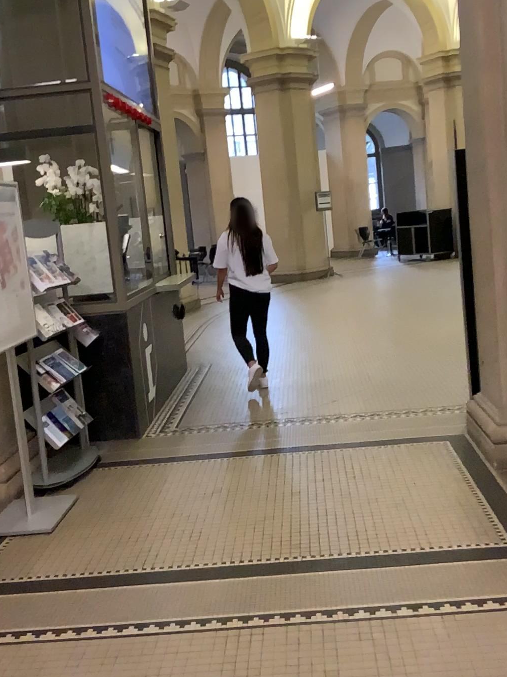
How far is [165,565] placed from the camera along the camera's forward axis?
11.9ft

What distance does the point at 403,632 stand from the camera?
113 inches

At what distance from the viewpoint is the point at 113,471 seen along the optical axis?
16.3ft

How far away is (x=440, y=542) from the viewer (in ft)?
11.7

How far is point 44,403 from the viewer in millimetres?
4710

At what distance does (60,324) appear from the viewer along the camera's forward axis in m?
4.86

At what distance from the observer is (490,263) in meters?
4.51

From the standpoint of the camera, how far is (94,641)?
304 centimetres

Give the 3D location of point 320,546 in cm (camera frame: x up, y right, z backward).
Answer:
(-93, 30, -364)

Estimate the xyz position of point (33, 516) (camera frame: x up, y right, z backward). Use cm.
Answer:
(-94, -117, -433)

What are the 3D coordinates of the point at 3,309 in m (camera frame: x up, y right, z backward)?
(0.15, -1.29, -4.15)

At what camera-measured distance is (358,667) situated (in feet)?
8.84
